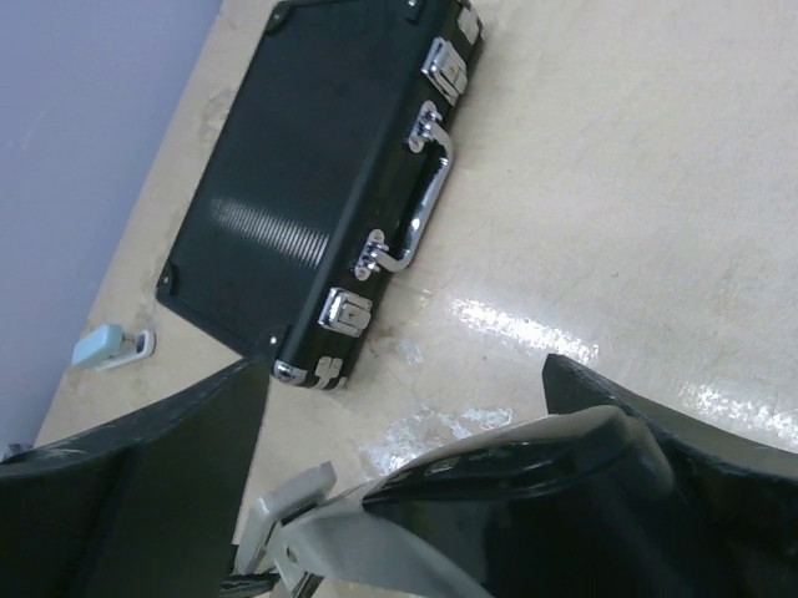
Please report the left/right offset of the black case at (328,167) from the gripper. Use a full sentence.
To line the gripper up with the black case, it needs to move 5.5 cm left.
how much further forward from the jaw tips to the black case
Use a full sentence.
Projected onto the approach axis, the distance from the fingertips to the black case comes to 21.3 cm.
